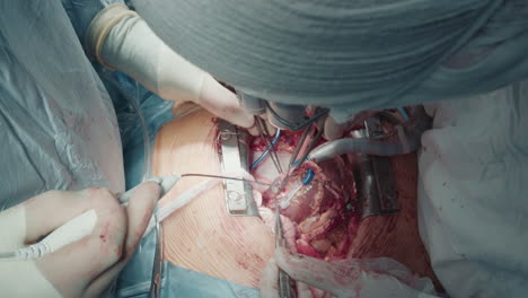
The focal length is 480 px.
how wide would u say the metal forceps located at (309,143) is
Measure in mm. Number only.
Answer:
13
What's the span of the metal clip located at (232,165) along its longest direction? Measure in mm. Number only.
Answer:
89
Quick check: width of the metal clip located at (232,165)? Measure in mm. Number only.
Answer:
25
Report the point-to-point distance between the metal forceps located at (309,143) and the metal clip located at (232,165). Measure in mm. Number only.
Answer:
80
